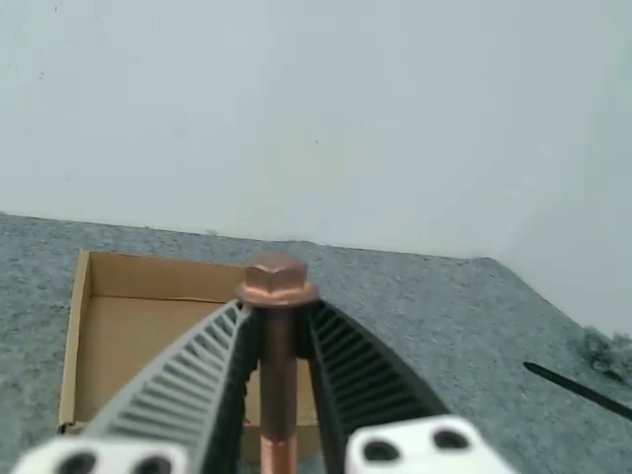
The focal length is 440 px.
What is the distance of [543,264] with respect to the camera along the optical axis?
0.76 metres

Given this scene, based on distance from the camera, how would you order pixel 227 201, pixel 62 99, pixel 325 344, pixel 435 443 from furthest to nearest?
pixel 227 201
pixel 62 99
pixel 325 344
pixel 435 443

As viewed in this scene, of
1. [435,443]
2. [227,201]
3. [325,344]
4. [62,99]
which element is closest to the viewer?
[435,443]

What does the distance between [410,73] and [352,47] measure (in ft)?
0.29

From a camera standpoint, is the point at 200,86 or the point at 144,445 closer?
the point at 144,445

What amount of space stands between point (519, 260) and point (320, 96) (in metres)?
0.49

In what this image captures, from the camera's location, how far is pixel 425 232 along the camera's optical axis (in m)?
0.71

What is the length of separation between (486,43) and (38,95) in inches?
20.41

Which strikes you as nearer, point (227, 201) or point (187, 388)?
point (187, 388)

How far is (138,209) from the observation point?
518mm

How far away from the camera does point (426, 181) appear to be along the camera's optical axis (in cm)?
65.7

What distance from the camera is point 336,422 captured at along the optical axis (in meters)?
0.08

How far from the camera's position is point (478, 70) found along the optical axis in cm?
58.8

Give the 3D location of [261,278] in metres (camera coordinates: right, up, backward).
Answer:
(-0.014, -0.009, -0.111)

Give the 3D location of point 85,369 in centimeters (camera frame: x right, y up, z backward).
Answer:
(-15.6, -8.7, -30.3)

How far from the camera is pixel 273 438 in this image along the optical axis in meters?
0.12

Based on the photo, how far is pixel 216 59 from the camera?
1.533 feet

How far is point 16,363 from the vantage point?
0.28 meters

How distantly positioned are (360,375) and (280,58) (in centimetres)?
46.4

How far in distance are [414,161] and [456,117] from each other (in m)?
0.08

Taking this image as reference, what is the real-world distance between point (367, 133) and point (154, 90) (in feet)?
0.86

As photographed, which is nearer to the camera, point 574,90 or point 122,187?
point 122,187

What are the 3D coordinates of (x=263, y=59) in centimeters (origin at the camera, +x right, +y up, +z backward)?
(-5.7, 19.6, -48.3)
